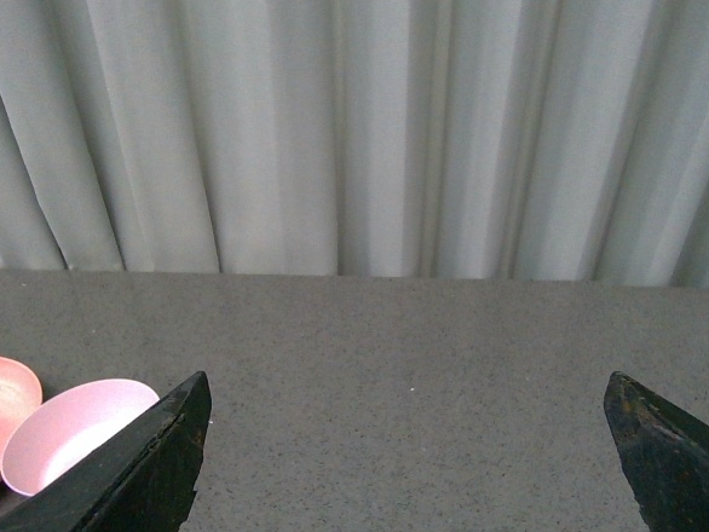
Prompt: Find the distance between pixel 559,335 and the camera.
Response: 0.579 m

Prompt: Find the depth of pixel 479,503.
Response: 0.386 m

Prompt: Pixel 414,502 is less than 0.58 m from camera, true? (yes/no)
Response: Yes

